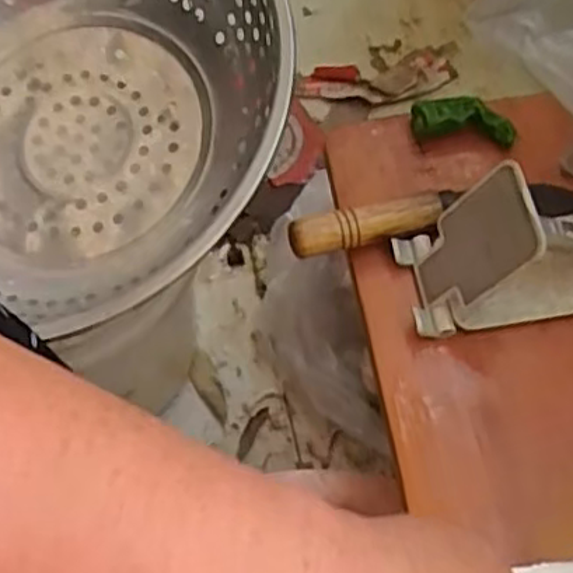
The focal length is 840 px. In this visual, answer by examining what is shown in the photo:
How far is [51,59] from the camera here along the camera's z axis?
632 mm

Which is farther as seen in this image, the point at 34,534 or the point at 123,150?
the point at 123,150

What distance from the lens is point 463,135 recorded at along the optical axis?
1.861 feet

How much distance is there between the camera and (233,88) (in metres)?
0.597

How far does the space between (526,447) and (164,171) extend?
0.990ft

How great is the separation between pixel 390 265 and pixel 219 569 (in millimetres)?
358

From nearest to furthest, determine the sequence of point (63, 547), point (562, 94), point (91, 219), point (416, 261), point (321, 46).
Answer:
point (63, 547), point (562, 94), point (416, 261), point (91, 219), point (321, 46)

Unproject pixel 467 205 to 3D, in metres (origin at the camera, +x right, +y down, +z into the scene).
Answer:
(0.105, -0.048, 0.489)

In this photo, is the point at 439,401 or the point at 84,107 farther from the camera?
the point at 84,107

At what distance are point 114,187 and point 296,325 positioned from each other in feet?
0.828

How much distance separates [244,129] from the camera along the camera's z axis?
22.50 inches

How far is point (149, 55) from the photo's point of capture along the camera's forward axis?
0.619 metres

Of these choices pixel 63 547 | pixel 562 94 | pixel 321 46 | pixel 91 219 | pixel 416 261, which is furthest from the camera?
pixel 321 46

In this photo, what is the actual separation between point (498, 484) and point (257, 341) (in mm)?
359

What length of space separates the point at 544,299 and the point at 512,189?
0.085 m

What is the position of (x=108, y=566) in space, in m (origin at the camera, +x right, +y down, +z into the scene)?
(-0.039, 0.061, 0.188)

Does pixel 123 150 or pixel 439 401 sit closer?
pixel 439 401

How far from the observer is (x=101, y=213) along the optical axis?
590 mm

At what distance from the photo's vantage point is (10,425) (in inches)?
7.99

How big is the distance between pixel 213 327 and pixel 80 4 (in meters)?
0.330

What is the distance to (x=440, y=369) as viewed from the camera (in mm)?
504

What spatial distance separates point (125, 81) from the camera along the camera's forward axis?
2.016 feet

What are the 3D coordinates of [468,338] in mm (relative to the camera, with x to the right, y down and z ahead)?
(108, 30, 504)
